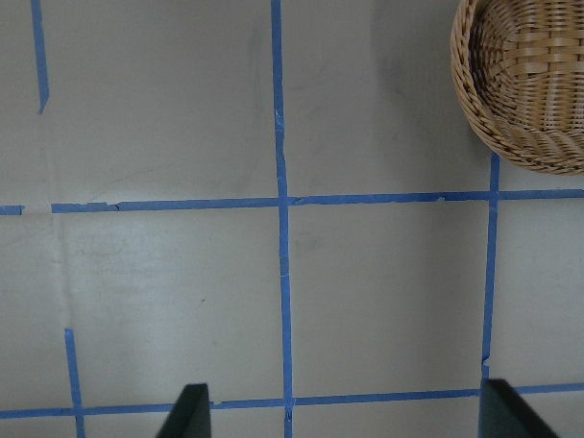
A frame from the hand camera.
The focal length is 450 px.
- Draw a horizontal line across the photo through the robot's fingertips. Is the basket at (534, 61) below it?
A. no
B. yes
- A.
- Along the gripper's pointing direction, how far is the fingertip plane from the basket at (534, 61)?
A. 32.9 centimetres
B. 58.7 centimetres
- A.
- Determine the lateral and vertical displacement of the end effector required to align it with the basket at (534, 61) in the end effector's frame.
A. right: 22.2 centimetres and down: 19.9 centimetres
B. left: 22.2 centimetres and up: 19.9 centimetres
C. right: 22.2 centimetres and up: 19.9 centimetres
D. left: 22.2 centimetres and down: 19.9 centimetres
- C.
